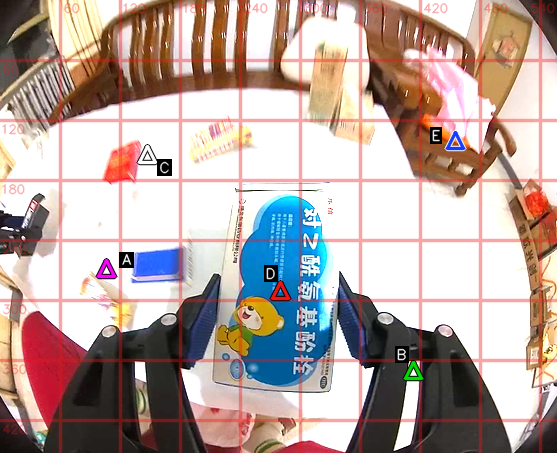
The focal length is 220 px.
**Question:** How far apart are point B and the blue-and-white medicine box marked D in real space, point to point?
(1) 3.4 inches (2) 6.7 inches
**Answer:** (2) 6.7 inches

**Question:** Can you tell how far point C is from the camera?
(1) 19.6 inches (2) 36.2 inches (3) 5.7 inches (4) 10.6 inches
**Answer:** (4) 10.6 inches

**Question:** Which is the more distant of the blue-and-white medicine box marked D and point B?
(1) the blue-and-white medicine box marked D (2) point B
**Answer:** (2) point B

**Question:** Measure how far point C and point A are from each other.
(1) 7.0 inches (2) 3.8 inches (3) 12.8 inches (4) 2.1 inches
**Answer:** (1) 7.0 inches

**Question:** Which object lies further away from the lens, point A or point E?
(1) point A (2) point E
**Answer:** (2) point E

